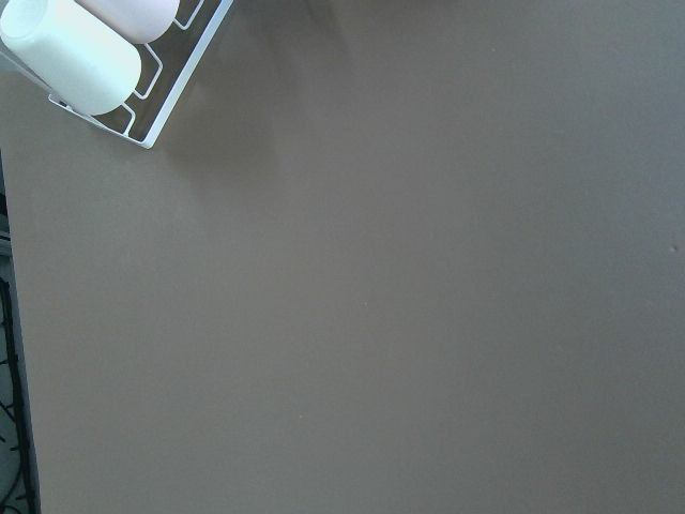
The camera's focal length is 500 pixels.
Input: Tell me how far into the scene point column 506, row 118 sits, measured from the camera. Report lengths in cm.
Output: About 45.2 centimetres.
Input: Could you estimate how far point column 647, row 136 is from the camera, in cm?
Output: About 42.8 centimetres.
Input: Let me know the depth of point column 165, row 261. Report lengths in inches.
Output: About 19.0 inches.
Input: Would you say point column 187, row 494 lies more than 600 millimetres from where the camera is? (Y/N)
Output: N.
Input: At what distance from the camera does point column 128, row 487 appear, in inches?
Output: About 17.7 inches.
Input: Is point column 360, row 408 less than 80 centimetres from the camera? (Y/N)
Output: Y.
